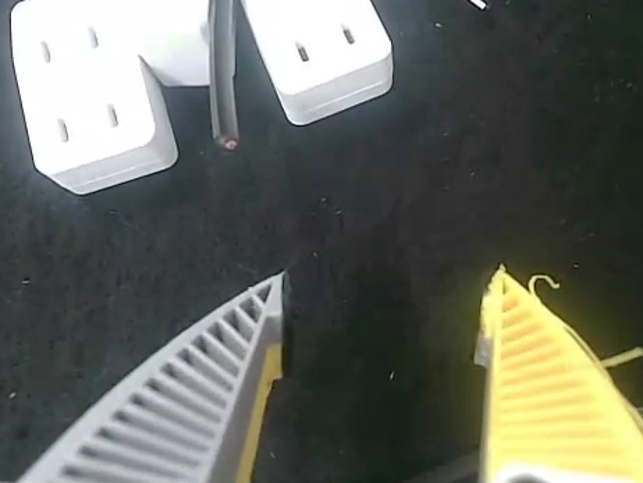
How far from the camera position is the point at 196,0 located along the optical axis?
0.480 ft

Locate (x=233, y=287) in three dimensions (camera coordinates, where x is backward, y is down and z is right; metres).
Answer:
(-0.163, 0.012, -0.022)

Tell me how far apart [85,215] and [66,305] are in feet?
0.077

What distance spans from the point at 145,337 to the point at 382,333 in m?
0.059

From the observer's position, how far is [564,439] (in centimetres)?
8.4

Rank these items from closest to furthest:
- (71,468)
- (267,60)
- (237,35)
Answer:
(71,468), (267,60), (237,35)

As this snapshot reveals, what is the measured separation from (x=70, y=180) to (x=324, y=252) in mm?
64

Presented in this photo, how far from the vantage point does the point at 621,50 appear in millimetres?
167

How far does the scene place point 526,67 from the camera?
168mm

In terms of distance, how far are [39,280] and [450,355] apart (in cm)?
10.5

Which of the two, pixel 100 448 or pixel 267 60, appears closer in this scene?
pixel 100 448

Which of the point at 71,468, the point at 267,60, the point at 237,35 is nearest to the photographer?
the point at 71,468

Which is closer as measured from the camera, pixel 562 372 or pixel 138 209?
pixel 562 372

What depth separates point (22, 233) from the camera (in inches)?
6.67

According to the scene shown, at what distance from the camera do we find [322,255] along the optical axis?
163 mm

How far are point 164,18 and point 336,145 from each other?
0.172ft

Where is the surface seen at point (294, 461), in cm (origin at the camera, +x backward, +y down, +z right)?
(-15.4, 5.2, -0.6)

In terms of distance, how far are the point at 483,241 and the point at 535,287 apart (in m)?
0.017

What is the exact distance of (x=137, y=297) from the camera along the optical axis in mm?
164

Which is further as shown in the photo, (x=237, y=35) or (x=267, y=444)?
(x=237, y=35)

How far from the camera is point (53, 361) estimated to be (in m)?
0.163

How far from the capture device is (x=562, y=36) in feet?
0.554

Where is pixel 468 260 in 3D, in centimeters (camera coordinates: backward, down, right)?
(-15.9, 0.5, 3.7)
